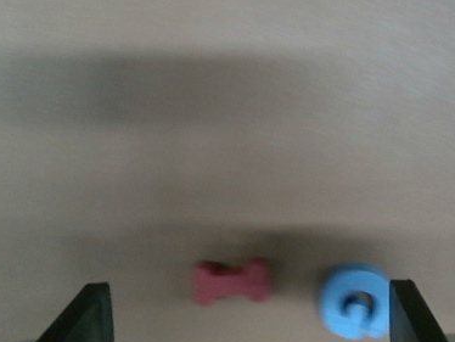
**Question:** distance gripper fingertips→the dark red letter located at (232,280) in cm? Answer in JSON.
**Answer:** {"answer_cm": 4.2}

